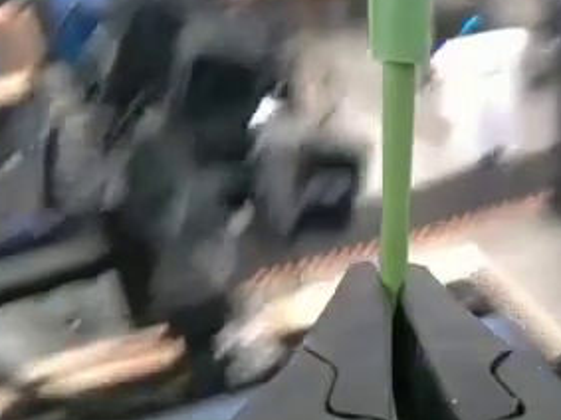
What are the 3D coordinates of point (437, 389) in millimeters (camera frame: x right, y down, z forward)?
(18, 20, 71)

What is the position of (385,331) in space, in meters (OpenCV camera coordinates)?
(0.013, 0.015, 0.080)

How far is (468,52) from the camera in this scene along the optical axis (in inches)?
137.36

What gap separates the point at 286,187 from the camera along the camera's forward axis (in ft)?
1.350

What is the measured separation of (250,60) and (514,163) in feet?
10.985

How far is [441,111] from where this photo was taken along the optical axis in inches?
141.16

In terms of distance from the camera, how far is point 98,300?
1.098 meters

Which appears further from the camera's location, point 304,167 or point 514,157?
point 514,157

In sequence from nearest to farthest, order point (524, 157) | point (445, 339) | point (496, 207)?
point (445, 339) → point (496, 207) → point (524, 157)

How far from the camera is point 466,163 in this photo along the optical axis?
11.728 ft

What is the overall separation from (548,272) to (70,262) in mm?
1945

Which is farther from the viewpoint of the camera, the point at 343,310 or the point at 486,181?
the point at 486,181

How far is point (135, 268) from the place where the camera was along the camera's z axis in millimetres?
1084

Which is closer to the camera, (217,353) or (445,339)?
(445,339)

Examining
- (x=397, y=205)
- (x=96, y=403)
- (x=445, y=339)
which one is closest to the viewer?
(x=445, y=339)

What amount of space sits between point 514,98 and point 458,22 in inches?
46.79

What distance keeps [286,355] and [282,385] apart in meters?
0.766

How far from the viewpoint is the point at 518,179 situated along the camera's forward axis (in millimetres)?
3291

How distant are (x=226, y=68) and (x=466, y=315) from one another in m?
0.360

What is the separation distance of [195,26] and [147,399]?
0.514 meters

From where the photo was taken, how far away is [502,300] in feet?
2.735

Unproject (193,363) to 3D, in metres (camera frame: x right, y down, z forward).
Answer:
(-0.108, 0.193, 0.827)

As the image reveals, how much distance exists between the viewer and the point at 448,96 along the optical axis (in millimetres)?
3452
